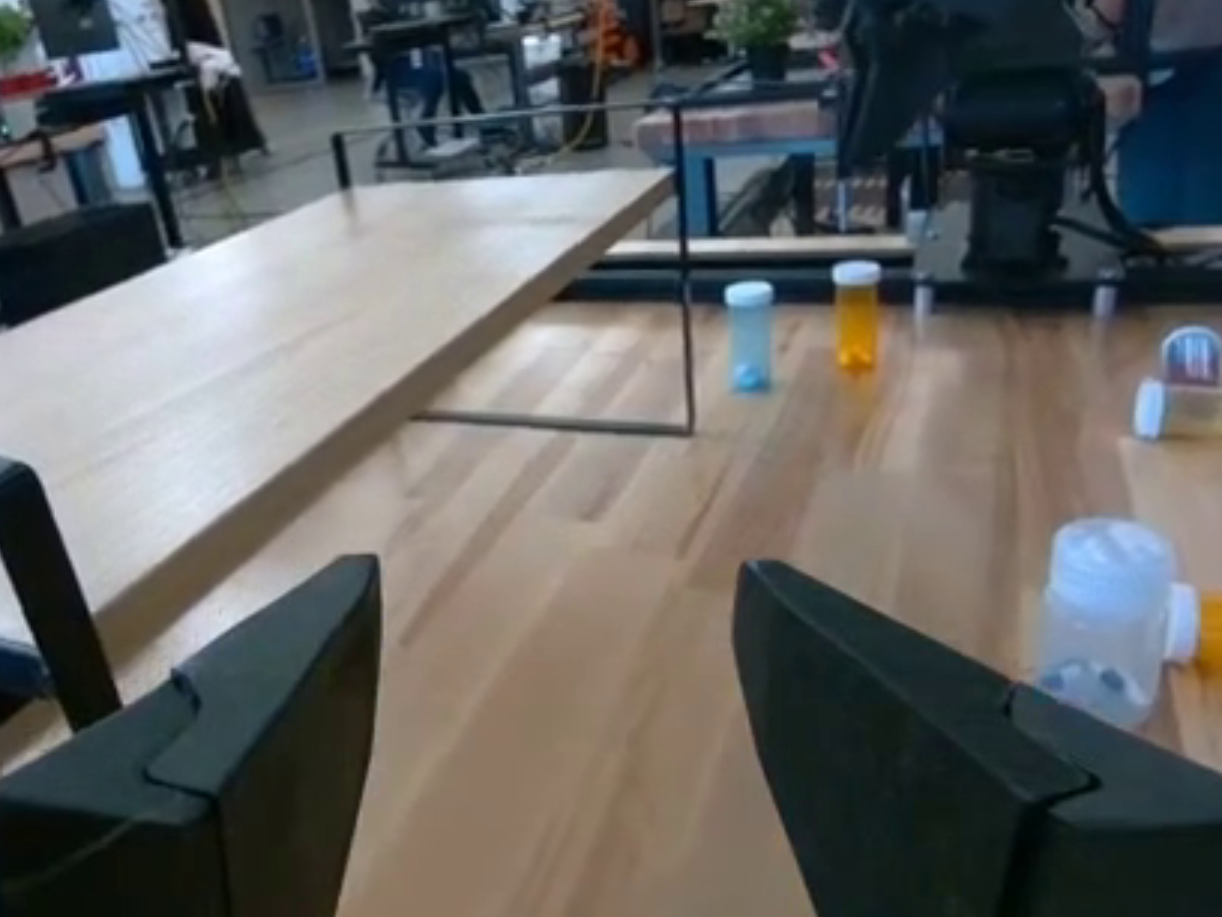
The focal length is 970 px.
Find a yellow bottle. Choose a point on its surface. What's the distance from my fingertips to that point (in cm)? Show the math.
Where the fingertips would meet: at (578, 606), depth: about 11.0 cm
Yellow bottle: at (858, 274), depth: about 58.4 cm
Ahead = object depth - fingertip depth = 58.4 - 11.0 = 47.4 cm
Right of the fingertips: about 21.3 cm
Down from the fingertips: about -11.7 cm
Straight-line distance = sqrt(ahead^2 + right^2 + down^2) = sqrt(47.4^2 + 21.3^2 + (-11.7)^2) = 53.3 cm
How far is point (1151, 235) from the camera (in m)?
0.654
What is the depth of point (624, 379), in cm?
62.9
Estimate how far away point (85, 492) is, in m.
0.223
